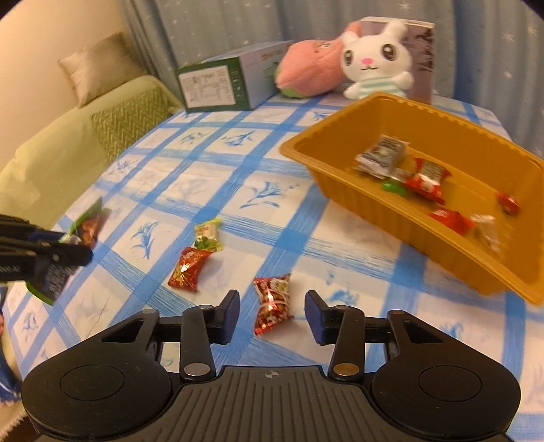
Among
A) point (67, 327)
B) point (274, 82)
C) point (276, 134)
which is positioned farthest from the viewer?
point (274, 82)

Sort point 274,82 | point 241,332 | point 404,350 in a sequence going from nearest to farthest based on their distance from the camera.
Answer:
1. point 404,350
2. point 241,332
3. point 274,82

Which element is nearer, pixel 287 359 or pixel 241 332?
pixel 287 359

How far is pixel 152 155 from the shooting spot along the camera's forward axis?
450 mm

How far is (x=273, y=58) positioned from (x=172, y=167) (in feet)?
1.197

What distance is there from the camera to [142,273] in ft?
0.852

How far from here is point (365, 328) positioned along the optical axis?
8.0cm

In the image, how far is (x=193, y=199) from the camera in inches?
12.92

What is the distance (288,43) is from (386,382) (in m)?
0.732

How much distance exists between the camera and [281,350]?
7.18 inches

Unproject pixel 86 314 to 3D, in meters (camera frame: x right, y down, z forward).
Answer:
(-0.219, 0.094, 0.233)

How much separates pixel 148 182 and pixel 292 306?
324mm

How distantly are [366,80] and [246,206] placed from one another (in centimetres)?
27.8

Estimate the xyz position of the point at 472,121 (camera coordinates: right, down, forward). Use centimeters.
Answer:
(40.9, -23.2, 35.8)

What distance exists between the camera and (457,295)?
0.174m

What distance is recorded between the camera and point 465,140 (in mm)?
236

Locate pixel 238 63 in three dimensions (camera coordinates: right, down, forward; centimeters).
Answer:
(-6.4, -34.0, 42.0)

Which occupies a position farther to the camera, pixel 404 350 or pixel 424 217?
pixel 424 217

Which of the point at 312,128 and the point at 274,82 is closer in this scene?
the point at 312,128

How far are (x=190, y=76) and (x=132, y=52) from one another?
3.761ft

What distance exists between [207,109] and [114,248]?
0.405 metres

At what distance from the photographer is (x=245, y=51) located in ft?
1.497

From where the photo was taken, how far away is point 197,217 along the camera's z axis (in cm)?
30.1
